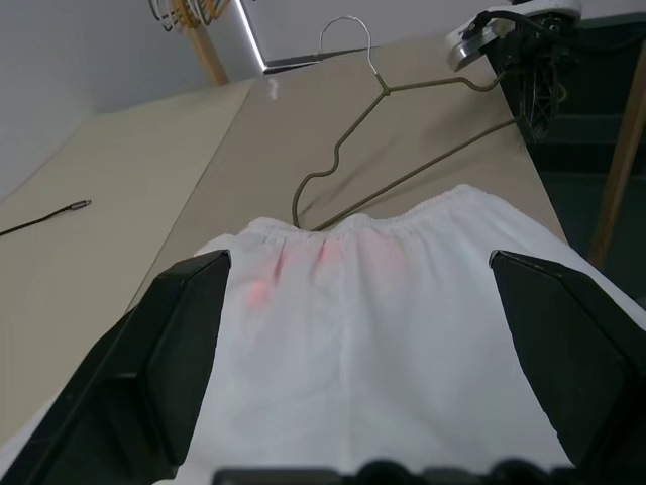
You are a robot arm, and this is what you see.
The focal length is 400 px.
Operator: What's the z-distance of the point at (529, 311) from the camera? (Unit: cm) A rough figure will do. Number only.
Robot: 9
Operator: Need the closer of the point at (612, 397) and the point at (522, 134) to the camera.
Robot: point at (612, 397)
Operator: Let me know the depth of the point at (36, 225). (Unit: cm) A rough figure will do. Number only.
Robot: 54
